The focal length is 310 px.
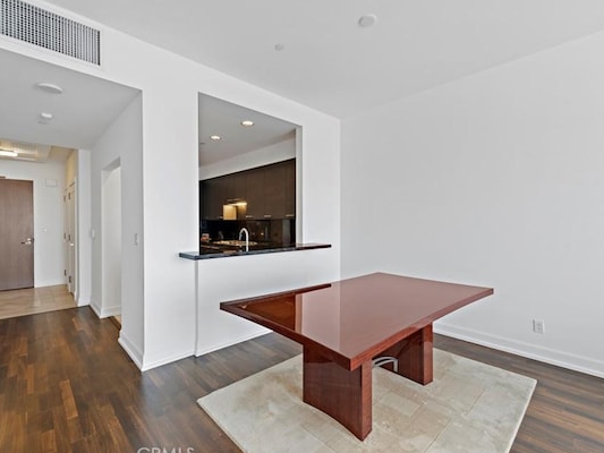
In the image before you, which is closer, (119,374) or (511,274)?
(119,374)

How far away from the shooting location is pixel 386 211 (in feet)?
13.0

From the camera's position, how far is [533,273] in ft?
9.65

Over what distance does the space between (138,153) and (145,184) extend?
31 cm

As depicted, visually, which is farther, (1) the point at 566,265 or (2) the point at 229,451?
(1) the point at 566,265

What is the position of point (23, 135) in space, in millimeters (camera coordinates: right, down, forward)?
(-3415, -1118, 3695)

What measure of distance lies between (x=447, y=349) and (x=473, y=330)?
1.42 ft

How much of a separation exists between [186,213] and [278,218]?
2.32 meters

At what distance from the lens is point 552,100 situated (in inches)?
110

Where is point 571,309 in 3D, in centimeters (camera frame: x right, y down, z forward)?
(228, 70, 276)

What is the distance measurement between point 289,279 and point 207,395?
5.32ft

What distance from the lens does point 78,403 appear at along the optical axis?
2090 millimetres

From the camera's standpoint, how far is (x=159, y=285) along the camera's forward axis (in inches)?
106

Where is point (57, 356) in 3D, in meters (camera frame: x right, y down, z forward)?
(-2.24, 1.19, 2.81)

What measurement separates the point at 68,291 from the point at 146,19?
17.1 feet

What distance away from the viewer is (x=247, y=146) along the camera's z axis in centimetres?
519

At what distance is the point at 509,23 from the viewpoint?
245 centimetres

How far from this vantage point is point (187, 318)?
2865 millimetres

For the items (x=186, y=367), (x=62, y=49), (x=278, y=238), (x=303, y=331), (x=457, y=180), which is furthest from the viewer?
(x=278, y=238)

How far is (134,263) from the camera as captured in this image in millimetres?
2882

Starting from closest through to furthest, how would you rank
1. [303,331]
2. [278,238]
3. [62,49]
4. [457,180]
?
[303,331]
[62,49]
[457,180]
[278,238]

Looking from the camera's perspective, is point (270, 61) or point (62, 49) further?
point (270, 61)

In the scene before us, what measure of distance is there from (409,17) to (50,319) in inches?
199
